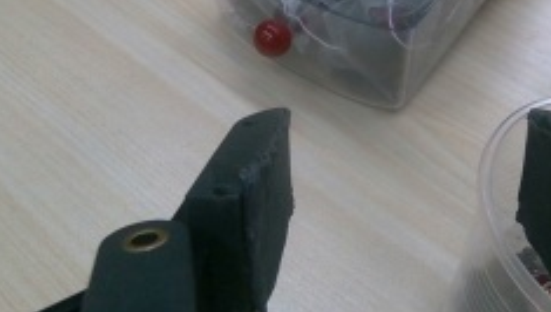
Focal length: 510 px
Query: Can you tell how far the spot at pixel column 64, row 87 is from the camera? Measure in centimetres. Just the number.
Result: 26.0
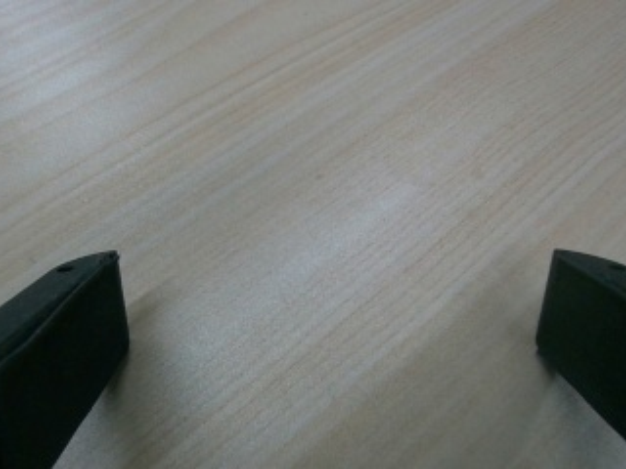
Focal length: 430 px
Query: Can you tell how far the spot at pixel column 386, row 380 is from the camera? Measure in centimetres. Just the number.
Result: 11.3
